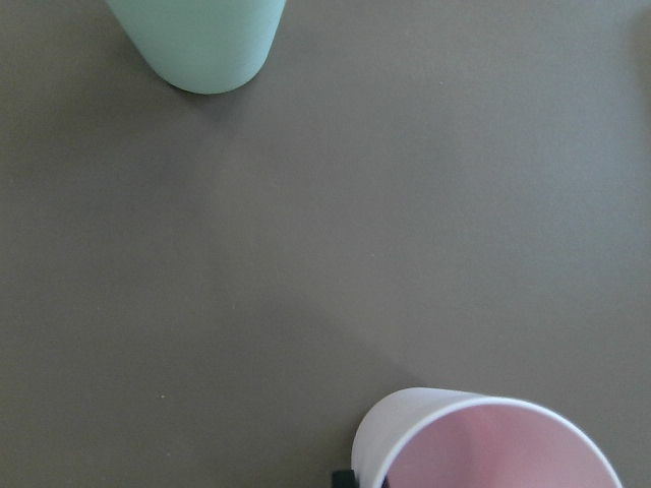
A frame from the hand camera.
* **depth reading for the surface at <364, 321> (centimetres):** 21.0
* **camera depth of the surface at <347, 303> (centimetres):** 21.0
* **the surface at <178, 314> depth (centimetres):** 19.7
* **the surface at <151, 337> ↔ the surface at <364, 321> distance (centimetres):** 9.0
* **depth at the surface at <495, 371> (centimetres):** 21.7
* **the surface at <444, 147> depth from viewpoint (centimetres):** 22.7
